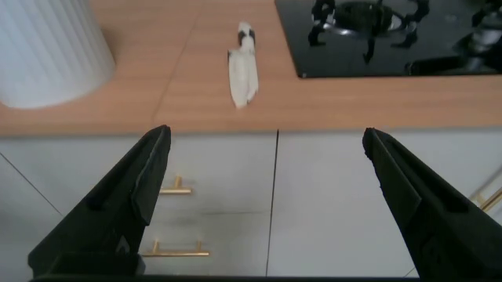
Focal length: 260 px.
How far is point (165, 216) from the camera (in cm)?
54.8
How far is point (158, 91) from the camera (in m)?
0.37
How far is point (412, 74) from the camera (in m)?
0.41
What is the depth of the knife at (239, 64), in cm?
39.9
